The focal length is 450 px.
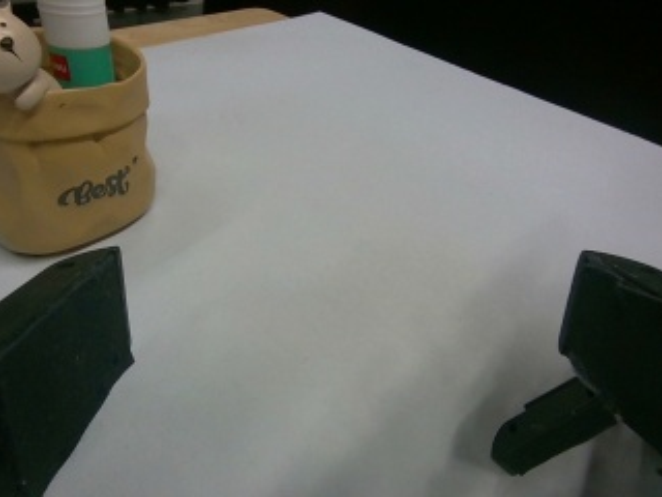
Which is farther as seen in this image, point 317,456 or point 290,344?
point 290,344

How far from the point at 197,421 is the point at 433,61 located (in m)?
0.477

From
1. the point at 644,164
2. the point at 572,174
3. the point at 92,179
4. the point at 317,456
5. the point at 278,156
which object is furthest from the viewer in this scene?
the point at 644,164

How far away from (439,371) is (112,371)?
153 mm

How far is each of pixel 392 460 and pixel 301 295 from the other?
8.3 centimetres

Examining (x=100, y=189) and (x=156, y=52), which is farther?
(x=156, y=52)

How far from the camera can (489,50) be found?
1008 mm

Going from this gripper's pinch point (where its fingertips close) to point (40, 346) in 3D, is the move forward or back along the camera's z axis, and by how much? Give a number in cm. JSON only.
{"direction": "back", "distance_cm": 5.4}

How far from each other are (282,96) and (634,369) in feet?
1.135

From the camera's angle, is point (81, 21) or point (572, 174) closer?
point (81, 21)

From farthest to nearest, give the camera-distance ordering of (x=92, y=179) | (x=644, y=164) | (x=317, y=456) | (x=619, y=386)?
(x=644, y=164) → (x=92, y=179) → (x=317, y=456) → (x=619, y=386)

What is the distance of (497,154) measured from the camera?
1.214 feet

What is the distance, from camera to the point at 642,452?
19.1 cm

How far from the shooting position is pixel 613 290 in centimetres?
7.6

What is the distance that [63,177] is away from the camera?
0.576ft

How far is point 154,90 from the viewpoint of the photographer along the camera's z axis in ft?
1.110

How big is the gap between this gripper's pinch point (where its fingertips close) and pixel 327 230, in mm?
142

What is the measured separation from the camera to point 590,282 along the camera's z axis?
8.0cm

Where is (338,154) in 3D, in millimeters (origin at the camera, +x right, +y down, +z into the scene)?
(4, -67, 321)

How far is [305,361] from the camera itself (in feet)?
0.616

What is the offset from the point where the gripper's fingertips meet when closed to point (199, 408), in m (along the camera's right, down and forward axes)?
(-0.051, 0.052, 0.049)

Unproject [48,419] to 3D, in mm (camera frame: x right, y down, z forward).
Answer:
(-41, 25, 62)

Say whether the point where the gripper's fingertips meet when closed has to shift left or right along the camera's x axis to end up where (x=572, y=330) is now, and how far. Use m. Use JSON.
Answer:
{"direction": "right", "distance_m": 0.042}

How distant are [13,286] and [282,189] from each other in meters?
0.150

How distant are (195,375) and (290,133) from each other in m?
0.208

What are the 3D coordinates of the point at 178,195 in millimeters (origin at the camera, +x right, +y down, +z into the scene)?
(-87, -30, 251)

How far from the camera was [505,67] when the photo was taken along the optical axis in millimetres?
991
